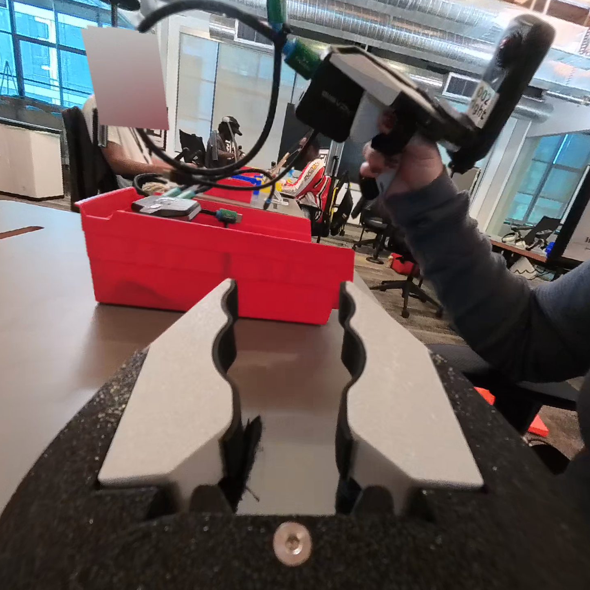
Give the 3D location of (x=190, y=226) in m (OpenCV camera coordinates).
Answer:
(-0.103, -0.065, 0.326)

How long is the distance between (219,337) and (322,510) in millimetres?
142

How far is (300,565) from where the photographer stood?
45 mm

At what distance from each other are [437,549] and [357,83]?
0.348 metres

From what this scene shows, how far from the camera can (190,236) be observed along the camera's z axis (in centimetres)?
33.0

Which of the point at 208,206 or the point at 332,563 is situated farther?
the point at 208,206

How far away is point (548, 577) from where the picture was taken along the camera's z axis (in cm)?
4.8

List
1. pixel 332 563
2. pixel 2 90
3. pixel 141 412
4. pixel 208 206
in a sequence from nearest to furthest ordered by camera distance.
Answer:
pixel 332 563 < pixel 141 412 < pixel 208 206 < pixel 2 90

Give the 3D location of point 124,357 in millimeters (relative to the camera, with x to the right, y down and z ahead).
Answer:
(-146, 54, 274)

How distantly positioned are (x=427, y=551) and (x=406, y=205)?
1.198 ft

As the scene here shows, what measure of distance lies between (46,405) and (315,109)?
0.325 meters

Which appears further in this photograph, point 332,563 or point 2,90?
point 2,90

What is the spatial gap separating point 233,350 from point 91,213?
325 millimetres

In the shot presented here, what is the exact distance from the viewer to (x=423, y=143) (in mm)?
333

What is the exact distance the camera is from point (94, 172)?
191.2cm

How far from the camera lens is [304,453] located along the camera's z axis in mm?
216

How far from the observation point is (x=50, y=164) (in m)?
3.890

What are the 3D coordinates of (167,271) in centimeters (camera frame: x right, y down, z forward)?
(-13.5, -2.3, 34.5)

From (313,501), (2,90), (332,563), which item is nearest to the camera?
(332,563)

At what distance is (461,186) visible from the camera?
2.960m

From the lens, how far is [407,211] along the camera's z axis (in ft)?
1.224
